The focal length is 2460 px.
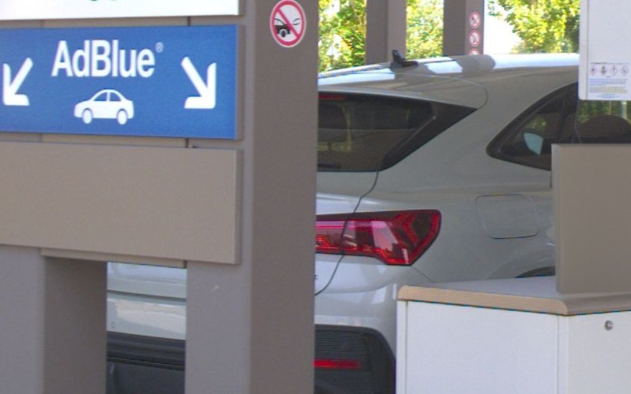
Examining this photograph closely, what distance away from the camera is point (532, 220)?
7.97m

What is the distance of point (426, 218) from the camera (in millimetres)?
7757

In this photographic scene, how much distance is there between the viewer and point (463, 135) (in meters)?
7.99

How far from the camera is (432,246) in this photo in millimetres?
7758

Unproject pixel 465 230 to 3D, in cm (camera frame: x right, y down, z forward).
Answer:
(48, 10, 783)

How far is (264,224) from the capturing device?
16.3ft

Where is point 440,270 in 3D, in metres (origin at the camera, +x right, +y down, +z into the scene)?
(0.39, 0.23, 7.72)

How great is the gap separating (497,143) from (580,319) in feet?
7.33

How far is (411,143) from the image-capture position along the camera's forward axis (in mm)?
8019

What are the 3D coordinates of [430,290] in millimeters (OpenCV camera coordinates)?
(362, 291, 7729)

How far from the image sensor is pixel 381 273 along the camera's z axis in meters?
7.69

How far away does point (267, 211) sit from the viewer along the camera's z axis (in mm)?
4969

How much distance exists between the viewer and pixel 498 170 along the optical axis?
8.04m
